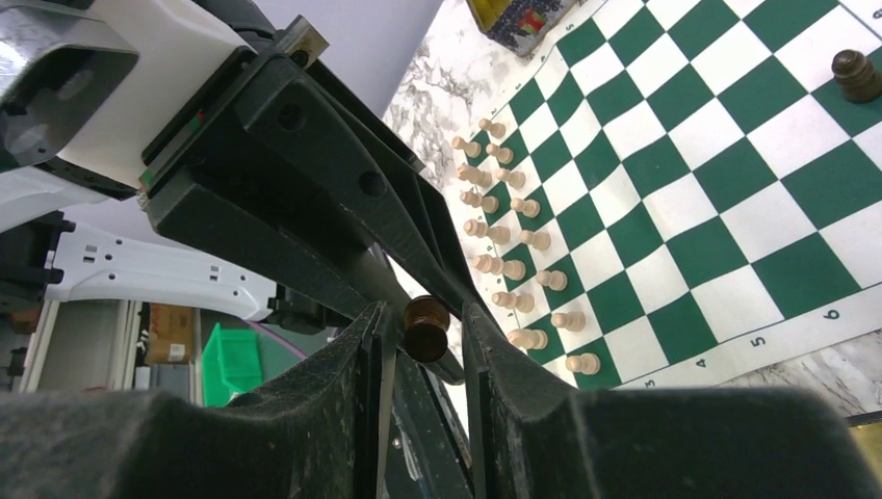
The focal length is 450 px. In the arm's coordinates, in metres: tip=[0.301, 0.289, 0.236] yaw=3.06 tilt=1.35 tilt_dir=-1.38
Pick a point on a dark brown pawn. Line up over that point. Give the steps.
Dark brown pawn: pixel (855, 75)
Where the gripper would land: (703, 357)
Error right in the picture: about 0.110 m
Error up in the picture: about 0.122 m
Picture right, in the arm's axes = (cos(yaw), sin(yaw)) = (cos(3.06), sin(3.06)) = (-0.997, 0.082)
Picture up, in the arm's axes = (-sin(yaw), cos(yaw)) = (-0.082, -0.997)
Move = error right * picture right + error up * picture up = 0.110 * (-0.997, 0.082) + 0.122 * (-0.082, -0.997) = (-0.120, -0.113) m
Target = tip + move = (0.301, 0.289) + (-0.120, -0.113) = (0.181, 0.176) m
Length of the move = sqrt((-0.120)^2 + (-0.113)^2) = 0.165 m
Lined up before the move (within 0.02 m)? 0.165 >= 0.02, so no
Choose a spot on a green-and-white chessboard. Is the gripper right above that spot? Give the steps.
Green-and-white chessboard: pixel (693, 145)
Where the gripper would land: (703, 357)
Error right in the picture: about 0.024 m (measured parallel to the ground, though from here the point appears left of the landing spot)
Error up in the picture: about 0.140 m
Picture right, in the arm's axes = (cos(yaw), sin(yaw)) = (cos(3.06), sin(3.06)) = (-0.997, 0.082)
Picture up, in the arm's axes = (-sin(yaw), cos(yaw)) = (-0.082, -0.997)
Move = error right * picture right + error up * picture up = 0.024 * (-0.997, 0.082) + 0.140 * (-0.082, -0.997) = (-0.035, -0.138) m
Target = tip + move = (0.301, 0.289) + (-0.035, -0.138) = (0.266, 0.151) m
Length of the move = sqrt((-0.035)^2 + (-0.138)^2) = 0.142 m
Lined up (within 0.02 m)? 0.142 >= 0.02, so no
